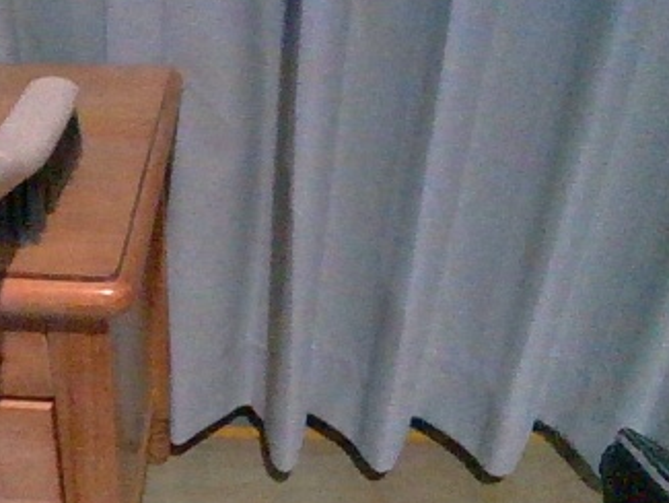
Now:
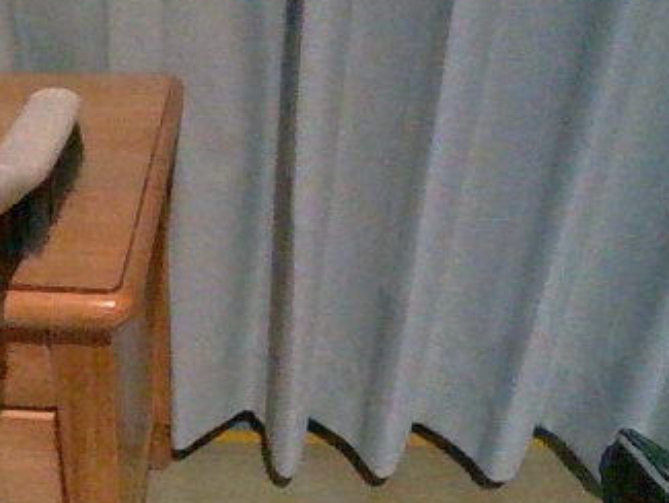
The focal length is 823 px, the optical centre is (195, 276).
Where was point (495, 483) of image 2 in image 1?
[494, 478]
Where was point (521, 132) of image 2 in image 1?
[521, 126]
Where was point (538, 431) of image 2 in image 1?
[537, 427]
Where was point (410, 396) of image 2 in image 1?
[409, 392]
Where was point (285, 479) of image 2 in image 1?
[283, 474]
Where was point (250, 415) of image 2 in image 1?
[248, 410]
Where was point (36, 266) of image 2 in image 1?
[32, 254]
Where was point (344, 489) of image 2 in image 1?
[343, 484]
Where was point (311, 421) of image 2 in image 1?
[310, 416]
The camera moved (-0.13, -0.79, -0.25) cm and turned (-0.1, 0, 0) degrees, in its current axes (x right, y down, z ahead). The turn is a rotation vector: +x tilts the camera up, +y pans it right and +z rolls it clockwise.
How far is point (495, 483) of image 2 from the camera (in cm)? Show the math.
Match in image 1: (494, 478)
Lens distortion: small
Without the rotation = (494, 478) rotated by (0.1, 0, 0) degrees = (494, 476)
Parallax in y = 476 − 483 = -7 px, too small to triangulate
Estimated depth ≈ 101.9 cm
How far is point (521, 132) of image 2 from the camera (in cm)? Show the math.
Match in image 1: (521, 126)
Lens distortion: small
Without the rotation = (521, 126) rotated by (0.1, 0, 0) degrees = (521, 125)
Parallax in y = 125 − 132 = -7 px, too small to triangulate
Estimated depth ≈ 82.8 cm
